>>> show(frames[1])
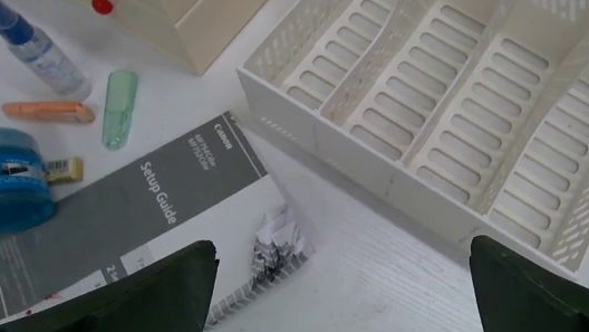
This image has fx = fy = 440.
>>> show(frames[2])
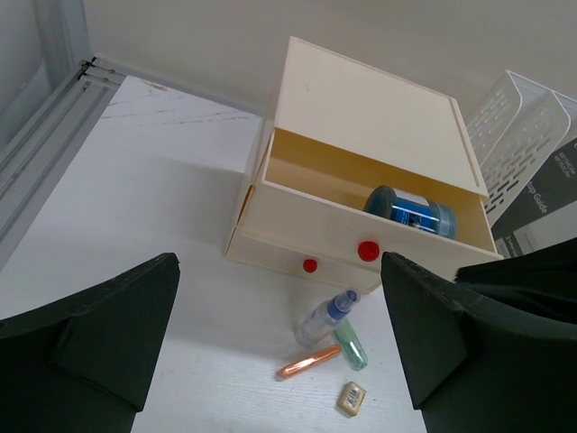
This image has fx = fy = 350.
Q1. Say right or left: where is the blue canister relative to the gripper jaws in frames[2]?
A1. Right.

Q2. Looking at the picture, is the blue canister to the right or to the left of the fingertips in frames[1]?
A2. Left.

